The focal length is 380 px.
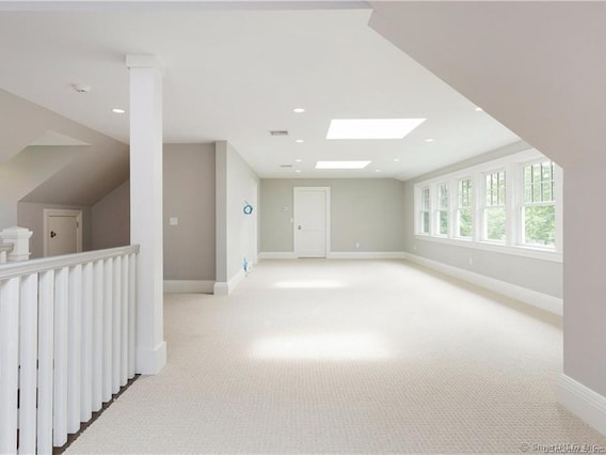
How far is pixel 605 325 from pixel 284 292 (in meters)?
4.16

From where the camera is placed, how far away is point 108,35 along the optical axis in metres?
2.39

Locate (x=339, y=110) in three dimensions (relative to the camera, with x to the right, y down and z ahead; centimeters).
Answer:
(38, -123, 398)

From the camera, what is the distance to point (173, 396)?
7.46 ft

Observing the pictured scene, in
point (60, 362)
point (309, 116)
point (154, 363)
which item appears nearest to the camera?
point (60, 362)

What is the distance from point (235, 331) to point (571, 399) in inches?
103

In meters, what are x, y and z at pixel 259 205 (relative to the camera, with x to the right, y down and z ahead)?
(-1.17, -0.59, 10.12)

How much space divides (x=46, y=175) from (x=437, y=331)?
5.47 metres

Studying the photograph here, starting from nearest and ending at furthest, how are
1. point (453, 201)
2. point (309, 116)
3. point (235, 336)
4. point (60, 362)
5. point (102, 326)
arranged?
1. point (60, 362)
2. point (102, 326)
3. point (235, 336)
4. point (309, 116)
5. point (453, 201)

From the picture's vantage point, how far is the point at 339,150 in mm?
6253

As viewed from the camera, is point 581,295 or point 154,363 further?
point 154,363

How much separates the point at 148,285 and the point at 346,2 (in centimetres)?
214

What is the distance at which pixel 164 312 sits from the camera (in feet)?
14.3

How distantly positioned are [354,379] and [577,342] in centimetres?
129

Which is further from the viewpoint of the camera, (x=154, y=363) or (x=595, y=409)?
(x=154, y=363)

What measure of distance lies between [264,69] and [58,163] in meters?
3.92

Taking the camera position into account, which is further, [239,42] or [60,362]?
[239,42]

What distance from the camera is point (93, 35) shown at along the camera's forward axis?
2.38 m

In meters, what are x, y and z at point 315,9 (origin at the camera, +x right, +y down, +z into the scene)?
(0.06, -1.14, 1.97)

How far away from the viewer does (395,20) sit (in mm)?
2066

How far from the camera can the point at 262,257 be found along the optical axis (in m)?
10.2

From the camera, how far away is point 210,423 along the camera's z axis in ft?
6.50

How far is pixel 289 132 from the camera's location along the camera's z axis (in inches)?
195
